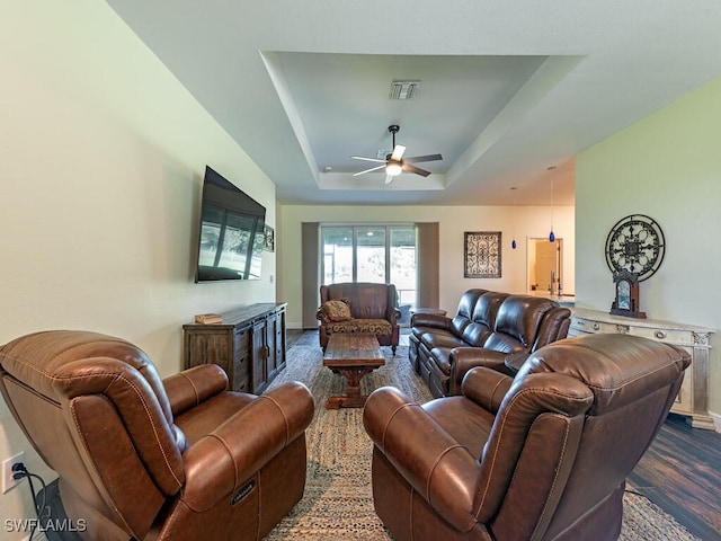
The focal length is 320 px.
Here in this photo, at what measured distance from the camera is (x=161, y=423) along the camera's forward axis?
3.00 ft

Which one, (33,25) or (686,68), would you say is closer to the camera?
(33,25)

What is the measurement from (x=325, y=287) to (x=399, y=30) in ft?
13.6

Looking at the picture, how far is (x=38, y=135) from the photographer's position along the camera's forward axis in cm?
137

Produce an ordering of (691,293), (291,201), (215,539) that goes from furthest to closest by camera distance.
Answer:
(291,201) > (691,293) > (215,539)

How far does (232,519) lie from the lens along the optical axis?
120 cm

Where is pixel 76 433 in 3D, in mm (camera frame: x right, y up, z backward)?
(-705, -403, -794)

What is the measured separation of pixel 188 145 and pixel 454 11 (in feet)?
6.94

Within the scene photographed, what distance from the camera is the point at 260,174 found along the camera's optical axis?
4.41 meters

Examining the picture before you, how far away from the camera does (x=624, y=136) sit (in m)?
3.25

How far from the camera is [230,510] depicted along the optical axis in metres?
1.19

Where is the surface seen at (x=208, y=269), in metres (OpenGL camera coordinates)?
(-1.24, 0.00, -2.63)

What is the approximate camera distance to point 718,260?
8.22 ft

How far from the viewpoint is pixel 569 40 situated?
197 cm

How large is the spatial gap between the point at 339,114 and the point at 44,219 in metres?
2.85

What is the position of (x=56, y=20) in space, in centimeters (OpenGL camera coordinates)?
(-136, 112, -144)

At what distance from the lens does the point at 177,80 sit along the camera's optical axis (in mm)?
2367

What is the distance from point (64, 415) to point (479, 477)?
3.74ft

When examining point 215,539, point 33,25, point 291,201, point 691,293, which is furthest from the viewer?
point 291,201

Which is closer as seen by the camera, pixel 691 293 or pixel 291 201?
pixel 691 293

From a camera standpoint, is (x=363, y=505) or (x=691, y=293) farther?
(x=691, y=293)

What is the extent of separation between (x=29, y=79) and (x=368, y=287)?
4686 mm

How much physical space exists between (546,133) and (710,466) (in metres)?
2.92
